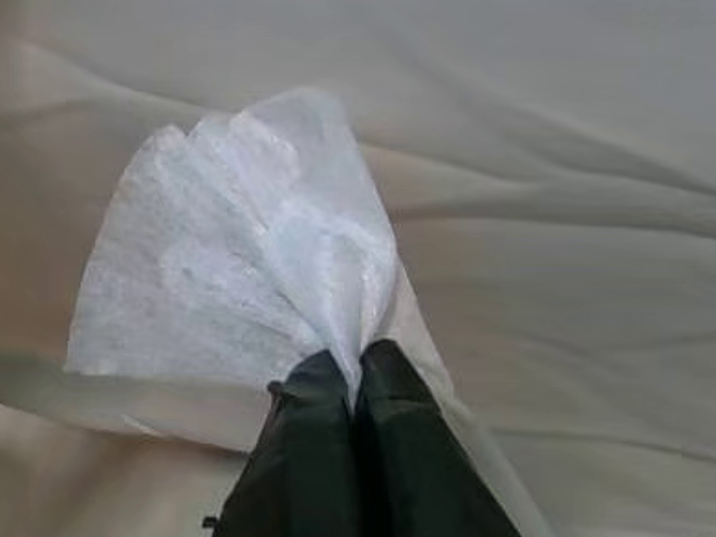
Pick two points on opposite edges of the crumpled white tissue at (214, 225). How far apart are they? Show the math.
Physical size ~ 4.4 cm
Opposite edges: (188, 132), (261, 389)
Size in pixels = sqrt((261 - 188)**2 + (389 - 132)**2) = 267 px
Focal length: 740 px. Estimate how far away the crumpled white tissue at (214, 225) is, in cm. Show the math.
Distance from the camera = focal length * physical size / size in pixels = 740 * 4.4 / 267 = 12.2 cm
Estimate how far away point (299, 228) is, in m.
0.113
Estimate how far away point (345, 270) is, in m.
0.109
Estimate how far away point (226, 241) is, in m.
0.117
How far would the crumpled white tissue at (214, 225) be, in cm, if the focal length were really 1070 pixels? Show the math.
Distance from the camera = focal length * physical size / size in pixels = 1070 * 4.4 / 267 = 17.6 cm
